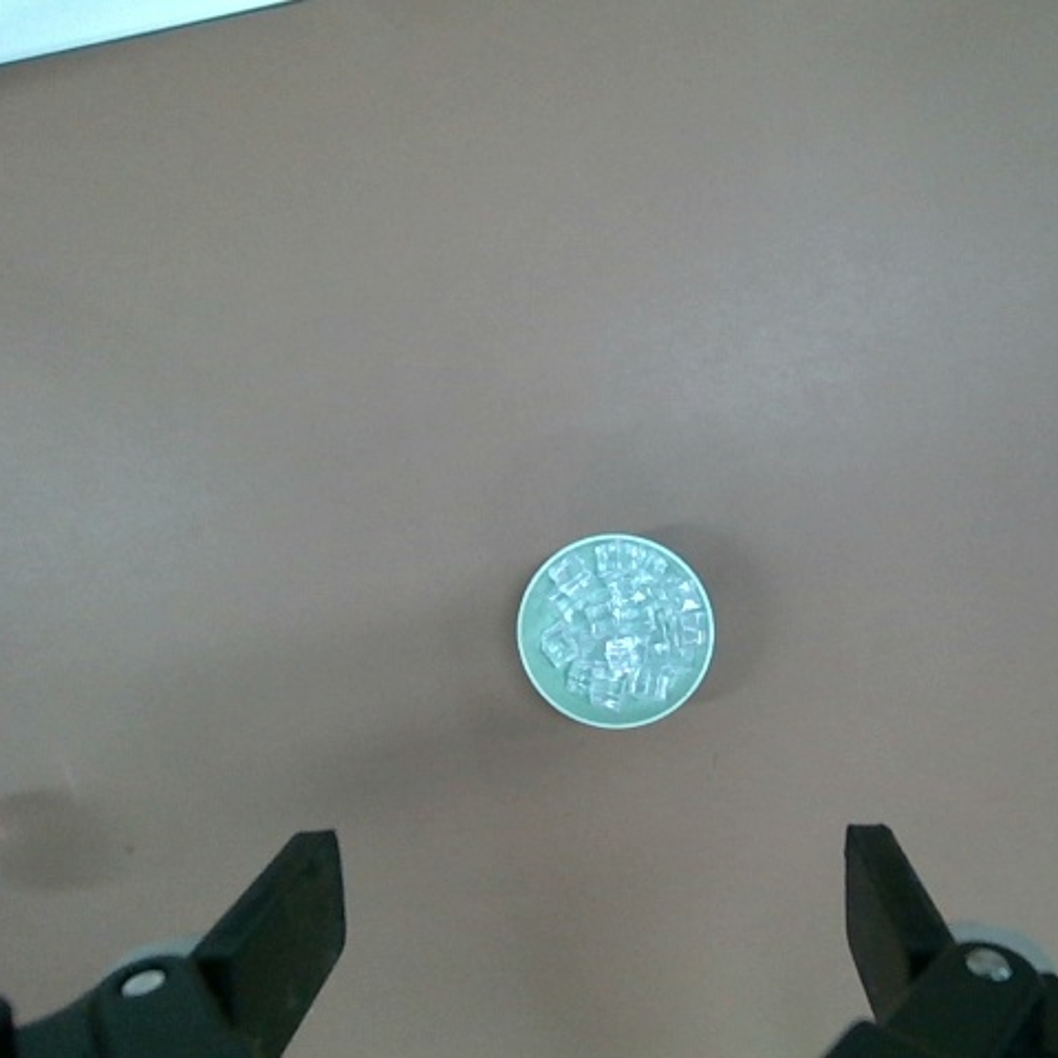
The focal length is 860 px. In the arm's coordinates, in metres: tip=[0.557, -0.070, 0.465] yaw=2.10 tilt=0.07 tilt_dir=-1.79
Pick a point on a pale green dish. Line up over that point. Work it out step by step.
Pale green dish: at (538, 589)
Going straight down, the gripper lands at: (659, 574)
Error right in the image ≈ -0.083 m
Error up in the image ≈ -0.009 m
Image right, in the arm's axes = (cos(yaw), sin(yaw)) = (cos(2.10), sin(2.10)) = (-0.505, 0.863)
Image up, in the arm's axes = (-sin(yaw), cos(yaw)) = (-0.863, -0.505)
Move = error right × image right + error up × image up = -0.083 × (-0.505, 0.863) + (-0.009) × (-0.863, -0.505) = (0.050, -0.067) m
Target = tip + move = (0.557, -0.070) + (0.050, -0.067) = (0.607, -0.137) m
Length of the move = √(0.050² + (-0.067)²) = 0.084 m
Lined up before the move (within 0.02 m)? 0.084 ≥ 0.02, so no
